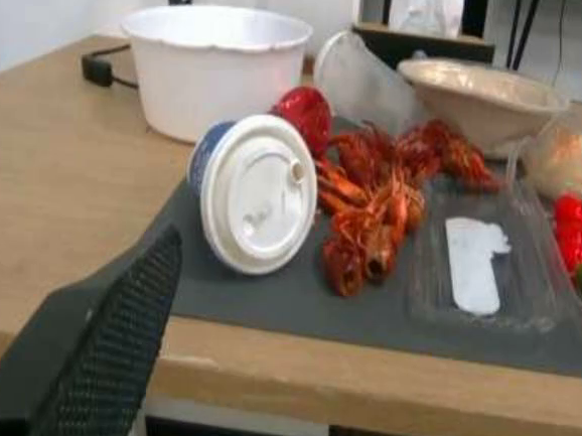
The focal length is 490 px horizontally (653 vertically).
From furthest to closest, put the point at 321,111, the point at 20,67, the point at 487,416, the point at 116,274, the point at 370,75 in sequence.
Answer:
the point at 20,67
the point at 370,75
the point at 321,111
the point at 487,416
the point at 116,274

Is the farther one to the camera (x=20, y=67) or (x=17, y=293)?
(x=20, y=67)

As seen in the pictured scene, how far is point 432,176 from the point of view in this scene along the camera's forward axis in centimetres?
48.8

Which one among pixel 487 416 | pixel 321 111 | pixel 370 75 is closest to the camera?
pixel 487 416

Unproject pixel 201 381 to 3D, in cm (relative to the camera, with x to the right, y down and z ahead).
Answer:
(-5.0, 7.1, 29.6)

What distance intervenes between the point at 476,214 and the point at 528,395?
0.18 meters

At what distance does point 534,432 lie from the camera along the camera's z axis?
27.0cm

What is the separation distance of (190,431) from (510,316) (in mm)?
1000

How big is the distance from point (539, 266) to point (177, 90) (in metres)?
0.37

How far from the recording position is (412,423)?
28.1cm

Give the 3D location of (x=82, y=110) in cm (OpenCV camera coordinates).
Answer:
(-24.8, -9.7, 61.6)

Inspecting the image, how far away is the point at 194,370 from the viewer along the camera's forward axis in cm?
29.6

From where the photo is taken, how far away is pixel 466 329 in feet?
1.06

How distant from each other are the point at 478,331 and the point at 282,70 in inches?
12.11

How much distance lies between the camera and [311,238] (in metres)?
0.41

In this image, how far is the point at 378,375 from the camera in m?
0.29

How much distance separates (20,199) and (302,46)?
298mm

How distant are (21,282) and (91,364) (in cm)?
30.0

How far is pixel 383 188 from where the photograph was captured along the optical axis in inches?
16.24

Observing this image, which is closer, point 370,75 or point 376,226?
point 376,226

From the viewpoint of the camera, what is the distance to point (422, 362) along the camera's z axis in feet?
0.99

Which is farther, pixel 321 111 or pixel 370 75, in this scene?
pixel 370 75

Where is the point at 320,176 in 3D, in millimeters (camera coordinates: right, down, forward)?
(30, -28, 460)
